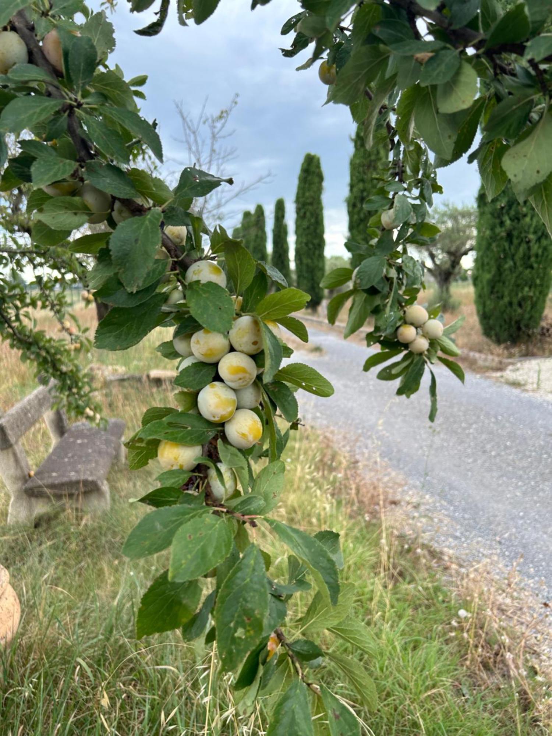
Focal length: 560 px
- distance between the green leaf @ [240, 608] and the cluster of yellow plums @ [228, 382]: 16.0 cm
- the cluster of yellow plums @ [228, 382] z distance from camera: 42.1 cm
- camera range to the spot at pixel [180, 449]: 41.5 cm
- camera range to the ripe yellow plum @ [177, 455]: 41.3 cm
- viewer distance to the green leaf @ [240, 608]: 33.1 cm
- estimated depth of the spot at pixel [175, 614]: 36.9 cm
